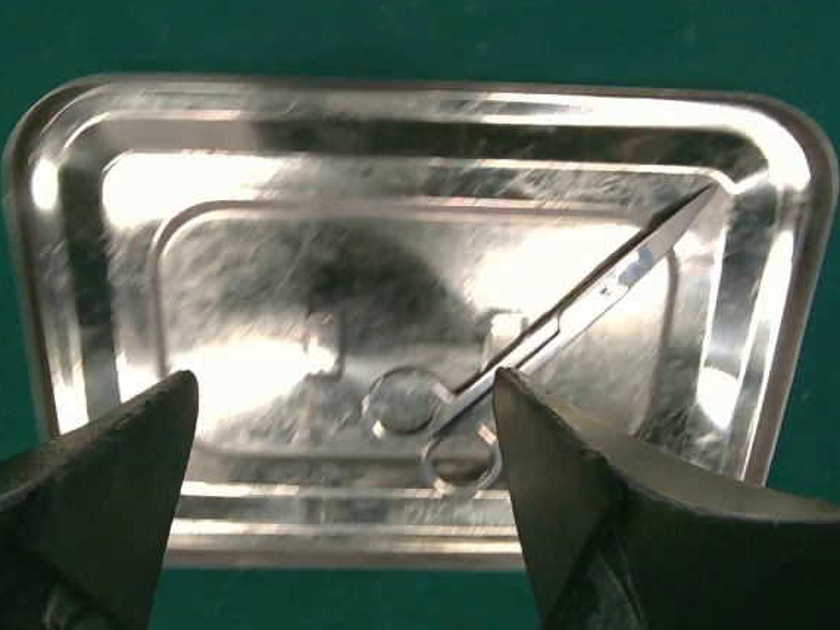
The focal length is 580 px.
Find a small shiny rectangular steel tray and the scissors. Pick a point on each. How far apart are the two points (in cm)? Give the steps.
Small shiny rectangular steel tray: pixel (286, 240), depth ~ 18.4 cm
Scissors: pixel (540, 342), depth ~ 19.4 cm
Difference in the image plane ~ 9.1 cm
Depth difference = 19.4 - 18.4 = 1.0 cm
Total distance = sqrt(difference in the image plane**2 + depth difference**2) = sqrt(9.1**2 + 1.0**2) = 9.2 cm
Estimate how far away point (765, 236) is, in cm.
18.3
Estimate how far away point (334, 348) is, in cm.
19.4
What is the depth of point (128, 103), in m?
0.17
